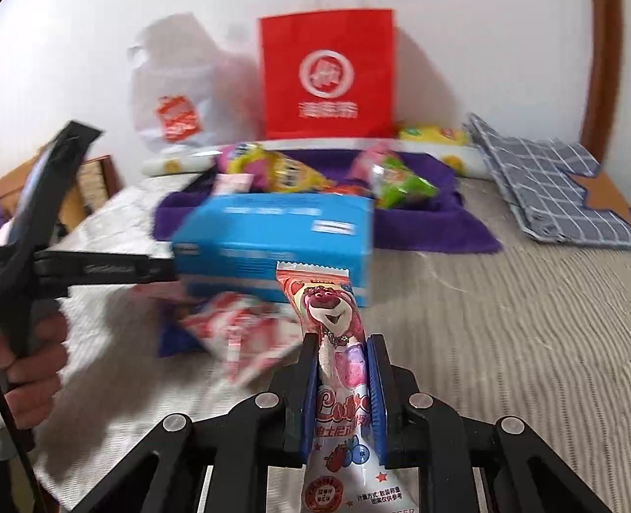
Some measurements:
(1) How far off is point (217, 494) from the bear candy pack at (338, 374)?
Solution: 6.4 centimetres
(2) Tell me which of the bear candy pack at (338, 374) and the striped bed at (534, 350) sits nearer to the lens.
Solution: the bear candy pack
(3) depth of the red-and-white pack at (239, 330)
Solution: 18.1 centimetres
